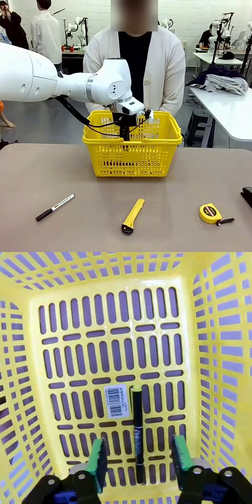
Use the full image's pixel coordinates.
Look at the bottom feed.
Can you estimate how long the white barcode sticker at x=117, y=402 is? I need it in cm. 3.9 cm
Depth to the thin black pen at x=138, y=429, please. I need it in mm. 222 mm
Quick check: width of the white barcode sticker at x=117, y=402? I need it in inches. 1.0 in
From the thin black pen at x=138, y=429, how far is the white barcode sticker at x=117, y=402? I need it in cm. 3.9 cm
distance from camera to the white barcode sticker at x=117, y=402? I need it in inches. 9.0 in
